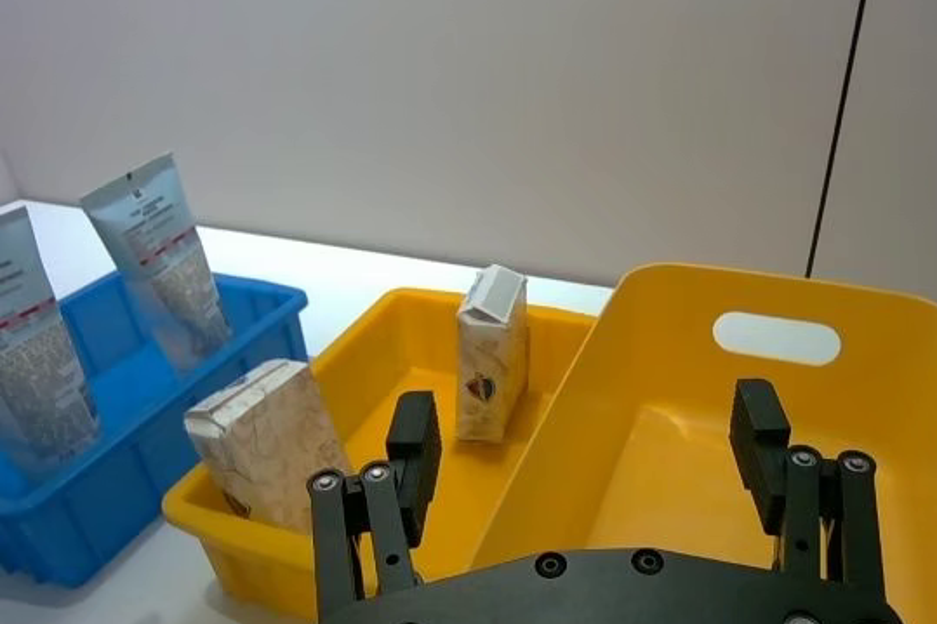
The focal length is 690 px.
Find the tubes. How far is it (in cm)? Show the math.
Position in the image: (162, 254)
Edges: (130, 286), (202, 247)
Apparent size = sqrt((202 - 130)**2 + (286 - 247)**2) = 82 px
Real size ~ 4.9 cm
Distance = focal length * real size / apparent size = 690 * 4.9 / 82 = 41.2 cm
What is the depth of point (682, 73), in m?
0.481
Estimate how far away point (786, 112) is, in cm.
47.1
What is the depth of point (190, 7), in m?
0.591
